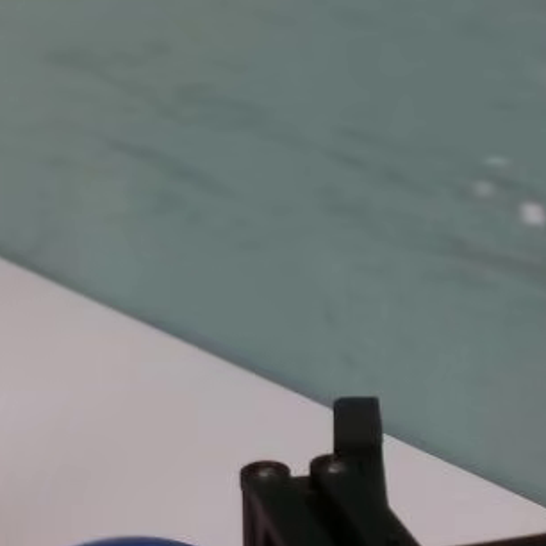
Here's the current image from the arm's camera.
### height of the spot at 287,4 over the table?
About 19.5 cm

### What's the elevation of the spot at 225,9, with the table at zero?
About 18.9 cm

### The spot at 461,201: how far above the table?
About 12.1 cm

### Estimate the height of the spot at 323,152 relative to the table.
About 12.8 cm

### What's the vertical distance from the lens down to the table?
About 23.7 cm

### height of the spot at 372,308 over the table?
About 5.7 cm

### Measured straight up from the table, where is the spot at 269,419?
About 0.0 cm

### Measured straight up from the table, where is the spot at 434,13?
About 19.9 cm

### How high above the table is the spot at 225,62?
About 16.2 cm

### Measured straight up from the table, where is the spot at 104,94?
About 13.0 cm

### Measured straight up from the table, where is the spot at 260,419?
About 0.0 cm

